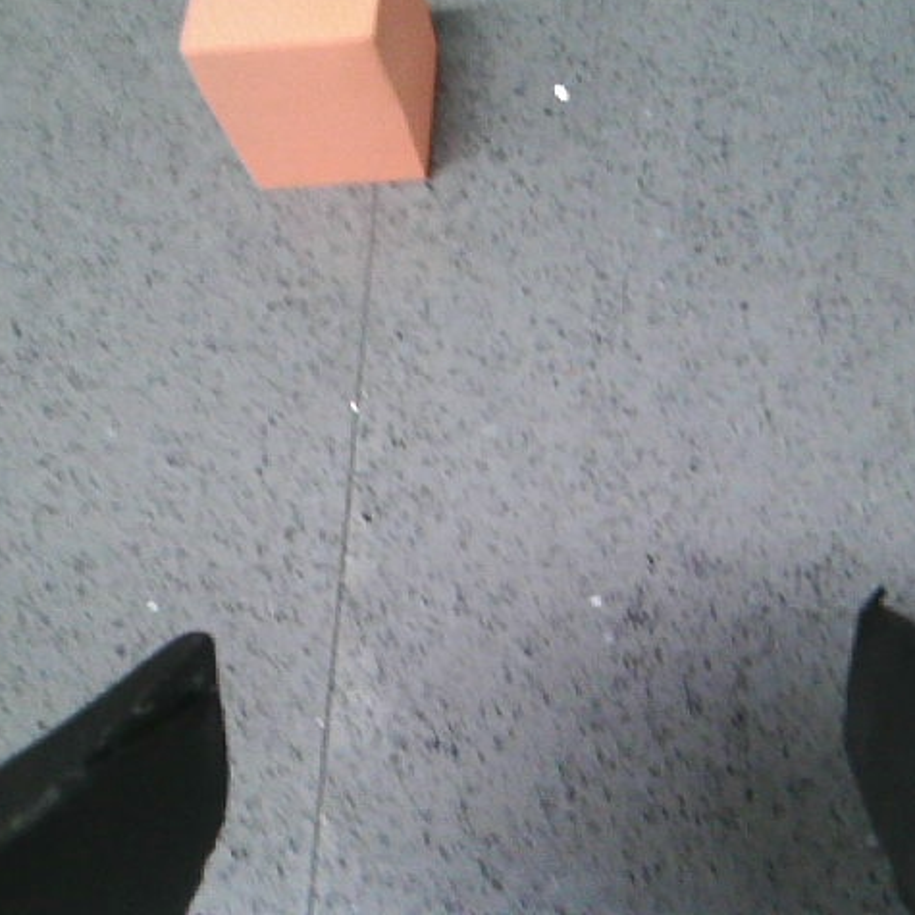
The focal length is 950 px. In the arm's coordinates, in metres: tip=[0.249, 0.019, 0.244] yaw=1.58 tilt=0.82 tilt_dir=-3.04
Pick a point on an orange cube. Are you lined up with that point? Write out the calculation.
Orange cube: pixel (316, 78)
Spot straight below the gripper: (598, 799)
Offset right in the picture ≈ -0.072 m
Offset up in the picture ≈ 0.199 m
Picture right, in the arm's axes = (cos(yaw), sin(yaw)) = (cos(1.58), sin(1.58)) = (-0.009, 1.000)
Picture up, in the arm's axes = (-sin(yaw), cos(yaw)) = (-1.000, -0.009)
Move = offset right * picture right + offset up * picture up = -0.072 * (-0.009, 1.000) + 0.199 * (-1.000, -0.009) = (-0.198, -0.074) m
New position = tip + move = (0.249, 0.019) + (-0.198, -0.074) = (0.051, -0.055) m
Distance to move = sqrt((-0.198)^2 + (-0.074)^2) = 0.211 m
Lined up (within 0.02 m)? 0.211 >= 0.02, so no
